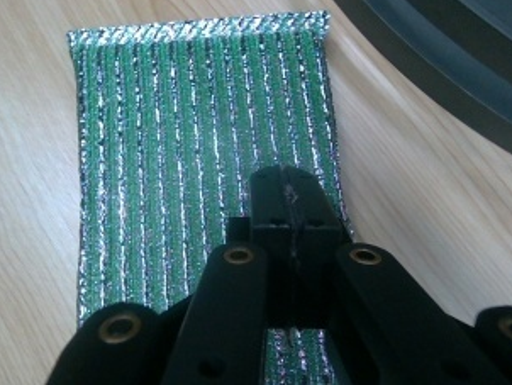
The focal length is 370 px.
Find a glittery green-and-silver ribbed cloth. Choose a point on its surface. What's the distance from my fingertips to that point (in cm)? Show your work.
Where the fingertips would meet: pixel (272, 202), depth ≈ 11.2 cm
Glittery green-and-silver ribbed cloth: pixel (205, 99), depth ≈ 12.0 cm
Ahead = object depth − fingertip depth = 12.0 − 11.2 = 0.8 cm
Right of the fingertips ≈ -2.1 cm
Down from the fingertips ≈ -3.3 cm
Total distance = √(ahead² + right² + down²) = √(0.8² + (-2.1)² + (-3.3)²) = 4.0 cm
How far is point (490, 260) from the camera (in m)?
0.12
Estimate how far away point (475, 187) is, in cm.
12.8
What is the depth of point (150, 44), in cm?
12.5
